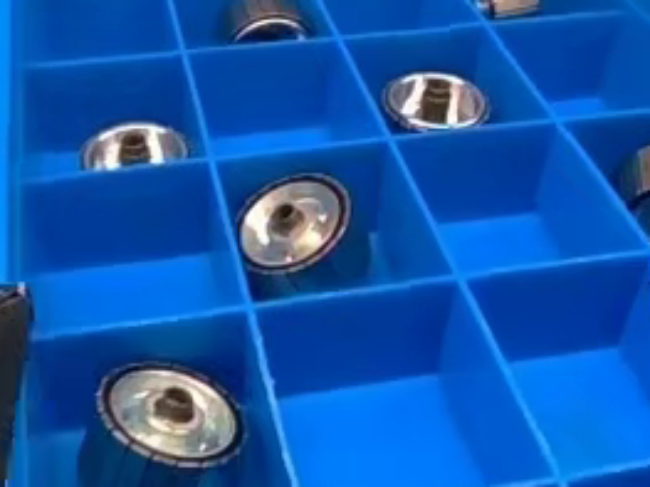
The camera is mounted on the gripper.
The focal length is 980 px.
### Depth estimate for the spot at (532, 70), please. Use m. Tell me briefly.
The spot at (532, 70) lies at roughly 0.347 meters from the camera.

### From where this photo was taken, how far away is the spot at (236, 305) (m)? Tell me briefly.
From the lens, the spot at (236, 305) is about 0.230 meters away.

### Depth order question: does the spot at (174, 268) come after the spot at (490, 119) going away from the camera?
nope

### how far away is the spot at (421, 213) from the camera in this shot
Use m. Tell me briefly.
The spot at (421, 213) sits 0.258 meters from the camera.

